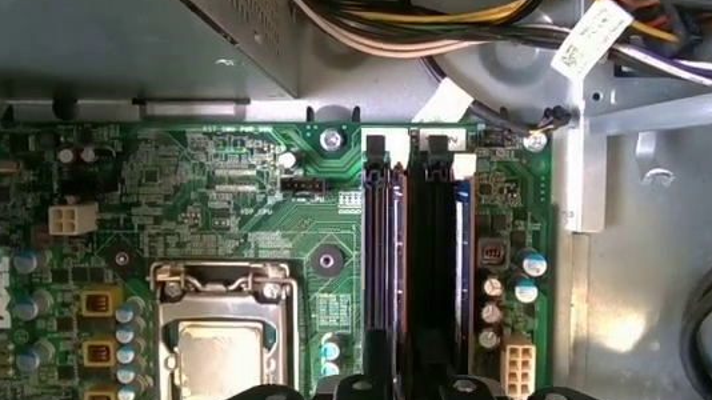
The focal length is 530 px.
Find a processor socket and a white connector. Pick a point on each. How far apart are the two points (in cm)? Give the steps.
Processor socket: pixel (226, 315), depth ≈ 18.8 cm
White connector: pixel (66, 219), depth ≈ 17.9 cm
Difference in the image plane ≈ 6.3 cm
Depth difference = 18.8 - 17.9 = 0.9 cm
Distance = √(difference in the image plane² + depth difference²) = √(6.3² + 0.9²) = 6.4 cm
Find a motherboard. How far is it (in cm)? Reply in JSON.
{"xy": [138, 272], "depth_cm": 19.2}
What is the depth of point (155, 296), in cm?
18.9
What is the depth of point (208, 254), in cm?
19.1
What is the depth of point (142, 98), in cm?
19.1
